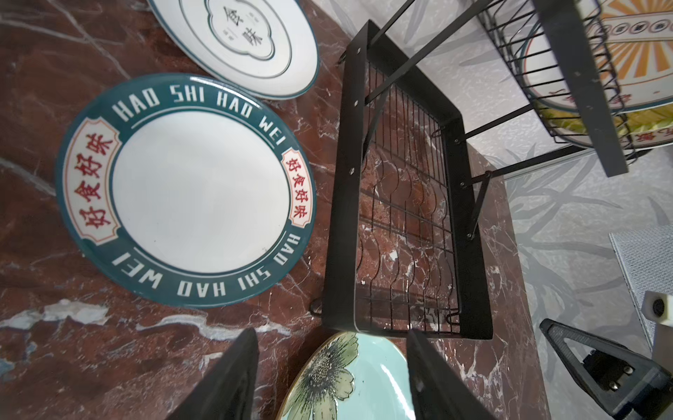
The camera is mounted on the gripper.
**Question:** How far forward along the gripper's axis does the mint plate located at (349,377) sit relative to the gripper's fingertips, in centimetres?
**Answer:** about 9.0 centimetres

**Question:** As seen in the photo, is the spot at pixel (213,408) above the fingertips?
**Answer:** no

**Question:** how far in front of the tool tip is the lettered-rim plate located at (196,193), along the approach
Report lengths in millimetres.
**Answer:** about 135 millimetres

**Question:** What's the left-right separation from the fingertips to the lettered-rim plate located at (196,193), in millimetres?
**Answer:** 125 millimetres to the left

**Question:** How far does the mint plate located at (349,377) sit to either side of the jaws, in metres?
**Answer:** 0.017 metres to the right

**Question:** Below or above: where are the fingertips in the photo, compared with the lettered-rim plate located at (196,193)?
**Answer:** below

